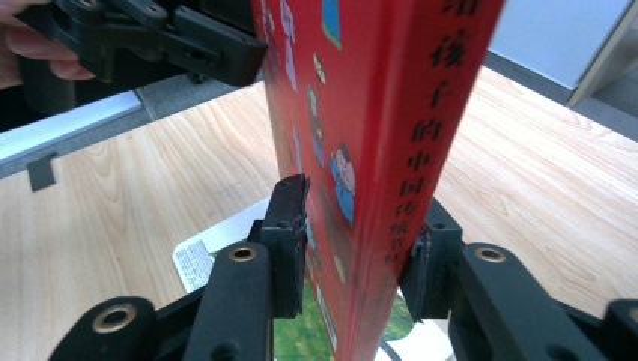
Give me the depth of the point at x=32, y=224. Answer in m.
The point at x=32, y=224 appears at a camera distance of 0.291 m.

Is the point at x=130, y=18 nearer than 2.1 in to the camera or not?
no

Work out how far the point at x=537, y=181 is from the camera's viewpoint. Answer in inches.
Looking through the camera, the point at x=537, y=181 is about 12.1 in away.

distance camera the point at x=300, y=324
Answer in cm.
The camera is separated from the point at x=300, y=324 by 21.5 cm.

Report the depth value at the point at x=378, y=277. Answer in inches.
In this image, the depth of the point at x=378, y=277 is roughly 3.0 in.

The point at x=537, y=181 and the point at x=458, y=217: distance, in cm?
The vector from the point at x=537, y=181 to the point at x=458, y=217 has a length of 9.5 cm.

